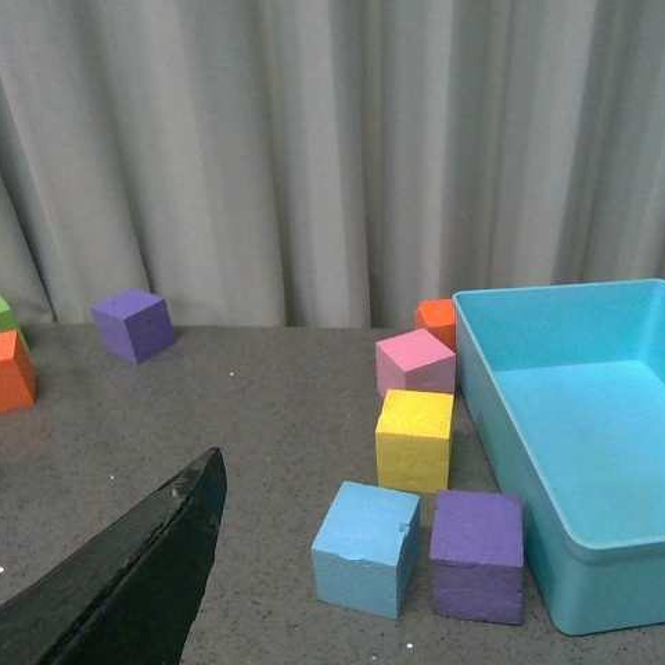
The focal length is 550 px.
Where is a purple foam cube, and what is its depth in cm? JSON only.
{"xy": [478, 554], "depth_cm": 34.3}
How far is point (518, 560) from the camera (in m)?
0.339
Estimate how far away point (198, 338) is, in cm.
68.8
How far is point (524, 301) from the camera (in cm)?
58.1
